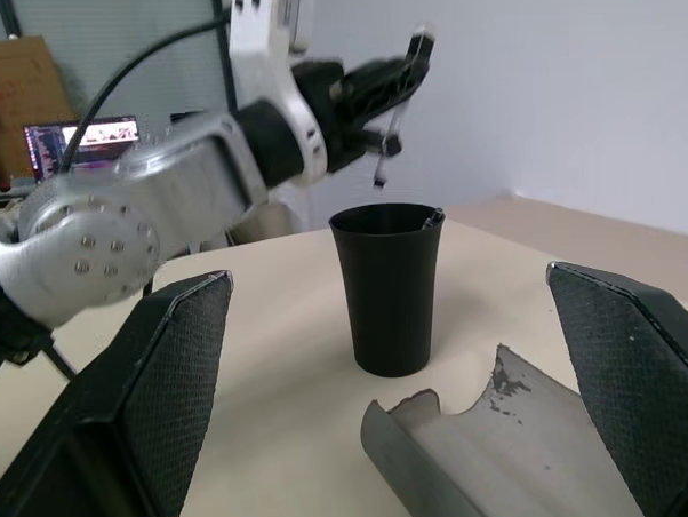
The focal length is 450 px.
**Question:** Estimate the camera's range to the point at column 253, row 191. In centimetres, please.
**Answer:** 23.5 centimetres

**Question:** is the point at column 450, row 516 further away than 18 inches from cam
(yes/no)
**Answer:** no

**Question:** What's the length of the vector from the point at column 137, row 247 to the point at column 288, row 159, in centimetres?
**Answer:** 8.8 centimetres

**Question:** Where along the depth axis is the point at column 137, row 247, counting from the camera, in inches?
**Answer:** 8.2 inches

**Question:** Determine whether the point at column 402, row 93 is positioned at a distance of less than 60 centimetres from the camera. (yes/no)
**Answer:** yes

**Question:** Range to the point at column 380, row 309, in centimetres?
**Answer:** 31.3 centimetres

